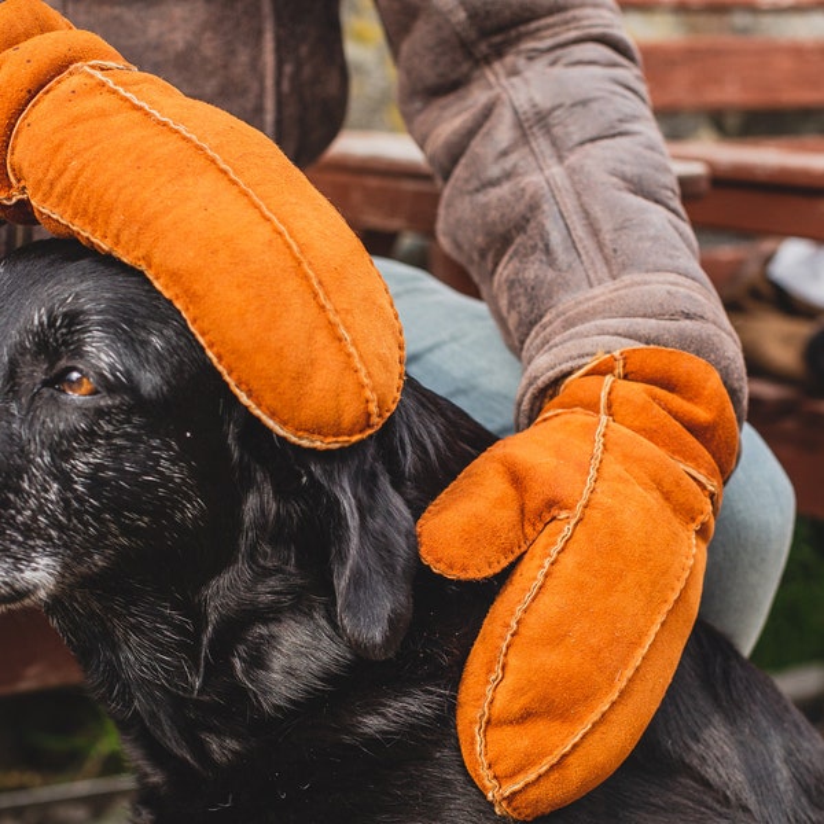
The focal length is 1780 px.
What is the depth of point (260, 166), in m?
0.901
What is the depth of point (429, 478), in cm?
100.9
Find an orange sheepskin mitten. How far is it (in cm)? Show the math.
Position in the image: (584, 570)
Edge pixels: (506, 813), (654, 348)
Size in pixels = sqrt((654 - 506)^2 + (813 - 348)^2) = 488 px
Real size: about 26.0 cm
Distance from the camera = focal length * real size / size in pixels = 1780 * 26.0 / 488 = 94.8 cm
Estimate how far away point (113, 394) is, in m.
0.950
